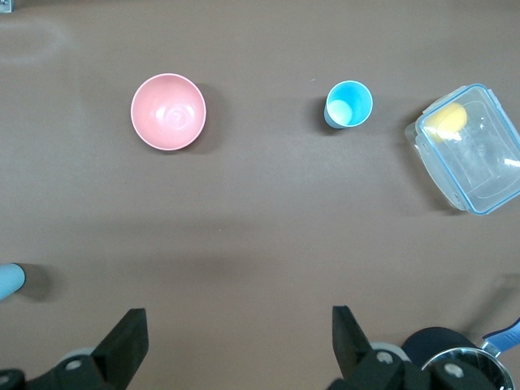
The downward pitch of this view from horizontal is 87 degrees.
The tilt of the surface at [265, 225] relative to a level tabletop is 0 degrees.
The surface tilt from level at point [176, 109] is 8 degrees.
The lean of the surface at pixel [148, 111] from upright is 48 degrees.
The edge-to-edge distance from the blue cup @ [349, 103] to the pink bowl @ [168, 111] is 21.3 cm.
